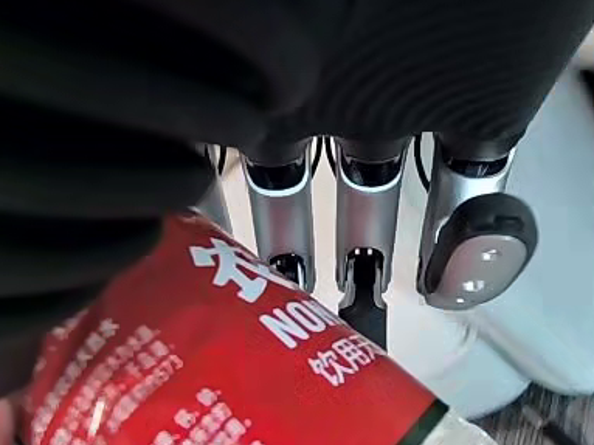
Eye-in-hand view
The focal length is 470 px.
Taking 7 cm as the threshold, is point (x=362, y=225) beyond it from the camera? -> Yes
For this image, determine the depth of point (x=498, y=307). Answer in cm. -> 32.9 cm
Point (x=28, y=352) closer than point (x=461, y=205)? -> Yes
Are the camera and point (x=371, y=134) separated by more than 5 cm? -> Yes
please estimate depth for point (x=41, y=352)
Answer in cm. -> 7.6 cm
Check whether the distance from the camera to point (x=456, y=281) is below 31 cm. -> Yes
